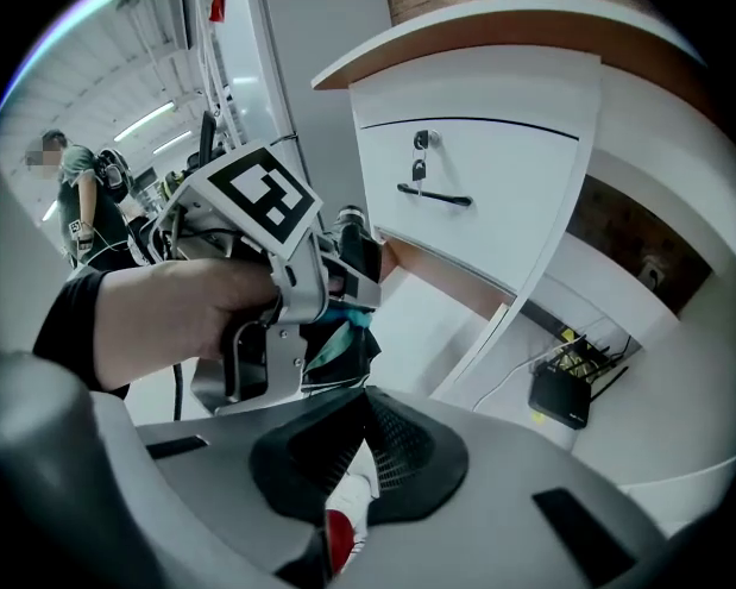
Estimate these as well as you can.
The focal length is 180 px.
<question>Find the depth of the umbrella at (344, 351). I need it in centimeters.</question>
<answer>16.0 centimetres</answer>
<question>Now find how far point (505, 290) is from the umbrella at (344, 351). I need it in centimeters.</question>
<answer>22.1 centimetres</answer>
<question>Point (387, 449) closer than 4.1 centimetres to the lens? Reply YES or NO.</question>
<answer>NO</answer>
